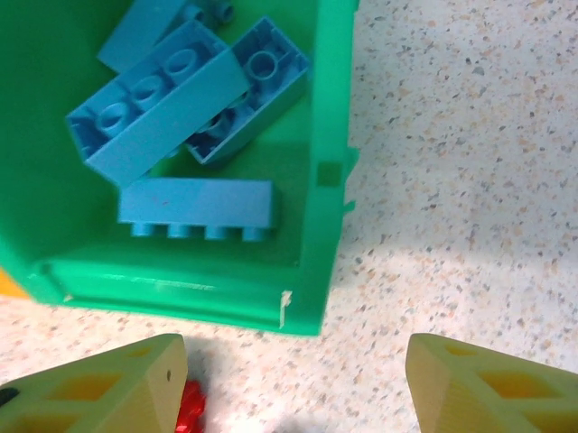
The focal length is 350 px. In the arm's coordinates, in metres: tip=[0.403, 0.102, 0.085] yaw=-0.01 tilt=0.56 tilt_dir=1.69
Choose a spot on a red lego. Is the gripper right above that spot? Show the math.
Red lego: at (193, 399)
Spot straight below the gripper: (303, 326)
Error right in the image ≈ -0.053 m
Error up in the image ≈ -0.041 m
Image right, in the arm's axes = (cos(yaw), sin(yaw)) = (cos(-0.01), sin(-0.01)) = (1.000, -0.010)
Image up, in the arm's axes = (-sin(yaw), cos(yaw)) = (0.010, 1.000)
Move = error right * image right + error up * image up = -0.053 * (1.000, -0.010) + (-0.041) * (0.010, 1.000) = (-0.053, -0.040) m
Goal = tip + move = (0.403, 0.102) + (-0.053, -0.040) = (0.350, 0.062) m
Distance to move = sqrt((-0.053)^2 + (-0.040)^2) = 0.066 m
Lined up (within 0.02 m)? 0.066 >= 0.02, so no
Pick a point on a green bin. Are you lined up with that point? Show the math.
Green bin: at (65, 247)
Spot straight below the gripper: (303, 326)
Error right in the image ≈ -0.097 m
Error up in the image ≈ 0.029 m
Image right, in the arm's axes = (cos(yaw), sin(yaw)) = (cos(-0.01), sin(-0.01)) = (1.000, -0.010)
Image up, in the arm's axes = (-sin(yaw), cos(yaw)) = (0.010, 1.000)
Move = error right * image right + error up * image up = -0.097 * (1.000, -0.010) + 0.029 * (0.010, 1.000) = (-0.097, 0.030) m
Goal = tip + move = (0.403, 0.102) + (-0.097, 0.030) = (0.306, 0.132) m
Distance to move = sqrt((-0.097)^2 + 0.030^2) = 0.102 m
Lined up (within 0.02 m)? 0.102 >= 0.02, so no
